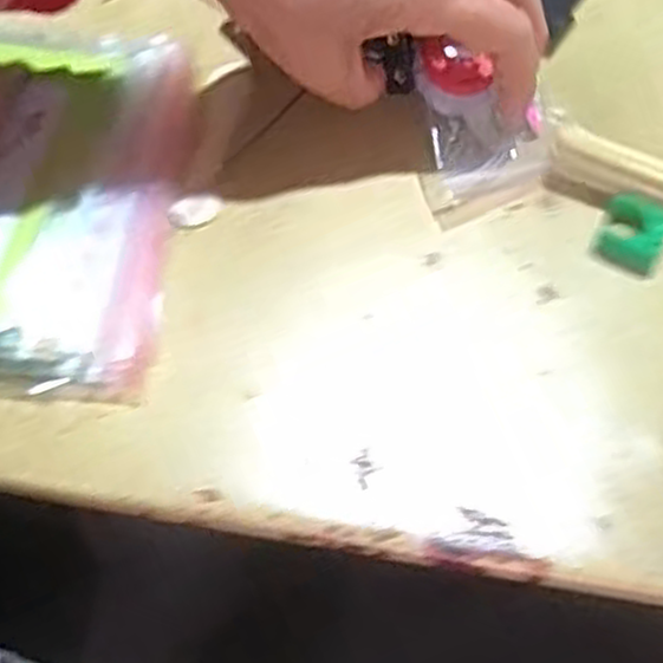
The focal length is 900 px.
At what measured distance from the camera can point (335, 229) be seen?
375 mm

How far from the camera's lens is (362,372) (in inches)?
13.46

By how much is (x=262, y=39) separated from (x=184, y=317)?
109 millimetres

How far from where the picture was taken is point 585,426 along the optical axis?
337 millimetres

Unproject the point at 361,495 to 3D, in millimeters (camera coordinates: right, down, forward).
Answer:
(10, 58, 315)

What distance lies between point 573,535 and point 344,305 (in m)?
0.12

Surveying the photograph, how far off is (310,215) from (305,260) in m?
0.02

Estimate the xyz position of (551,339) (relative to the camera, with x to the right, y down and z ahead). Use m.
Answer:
(0.086, 0.003, 0.353)

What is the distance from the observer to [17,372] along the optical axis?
32.5cm

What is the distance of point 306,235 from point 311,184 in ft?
0.09

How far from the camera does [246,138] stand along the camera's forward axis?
39.1 cm

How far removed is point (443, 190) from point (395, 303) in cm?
5.8

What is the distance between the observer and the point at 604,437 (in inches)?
13.15

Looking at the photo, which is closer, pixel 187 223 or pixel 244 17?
pixel 244 17

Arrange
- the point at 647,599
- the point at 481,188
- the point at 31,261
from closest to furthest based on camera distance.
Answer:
the point at 647,599
the point at 31,261
the point at 481,188

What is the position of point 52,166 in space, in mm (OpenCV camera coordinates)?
(-112, -66, 359)

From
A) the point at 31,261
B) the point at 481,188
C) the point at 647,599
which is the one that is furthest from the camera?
the point at 481,188

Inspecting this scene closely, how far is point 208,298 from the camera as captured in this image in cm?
35.4

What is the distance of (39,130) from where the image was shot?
369mm

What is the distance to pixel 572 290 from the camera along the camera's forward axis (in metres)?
0.36

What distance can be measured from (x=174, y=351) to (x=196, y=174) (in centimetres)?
8.3

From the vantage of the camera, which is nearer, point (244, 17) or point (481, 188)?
point (244, 17)

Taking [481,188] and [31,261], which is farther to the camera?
[481,188]
